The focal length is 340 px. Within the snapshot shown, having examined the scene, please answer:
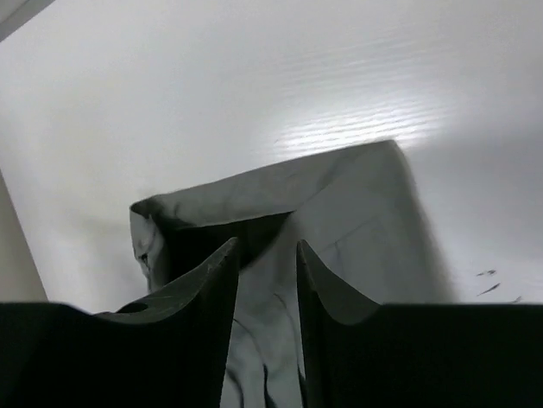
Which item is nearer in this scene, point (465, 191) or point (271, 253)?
point (465, 191)

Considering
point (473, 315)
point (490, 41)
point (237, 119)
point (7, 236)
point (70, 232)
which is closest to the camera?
point (473, 315)

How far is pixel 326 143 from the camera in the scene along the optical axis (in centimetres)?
25.2

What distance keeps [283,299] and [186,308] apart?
0.250m

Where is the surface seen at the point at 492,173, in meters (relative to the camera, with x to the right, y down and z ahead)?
(0.131, -0.018, 0.195)

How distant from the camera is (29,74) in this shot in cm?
49.2

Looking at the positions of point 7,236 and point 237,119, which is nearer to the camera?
point 237,119

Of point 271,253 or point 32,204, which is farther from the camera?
point 32,204

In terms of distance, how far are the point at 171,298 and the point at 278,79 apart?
0.215 m

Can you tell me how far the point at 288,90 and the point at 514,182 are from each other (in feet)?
0.531

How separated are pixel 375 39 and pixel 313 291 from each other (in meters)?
0.186

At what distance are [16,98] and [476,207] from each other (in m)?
0.648

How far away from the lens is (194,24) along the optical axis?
29.2 centimetres

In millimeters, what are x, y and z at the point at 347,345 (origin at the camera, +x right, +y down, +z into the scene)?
(10, 19, 45)

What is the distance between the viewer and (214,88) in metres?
0.300

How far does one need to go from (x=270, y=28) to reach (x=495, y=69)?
6.05 inches

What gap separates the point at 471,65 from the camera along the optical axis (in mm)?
186

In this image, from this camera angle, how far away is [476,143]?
0.641 ft

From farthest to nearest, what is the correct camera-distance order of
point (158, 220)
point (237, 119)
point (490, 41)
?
point (158, 220) > point (237, 119) > point (490, 41)

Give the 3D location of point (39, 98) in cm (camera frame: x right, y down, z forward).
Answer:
(-33.9, -15.3, 49.7)

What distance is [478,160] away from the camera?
19.7cm

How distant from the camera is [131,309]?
0.248ft

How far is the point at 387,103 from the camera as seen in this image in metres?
0.219
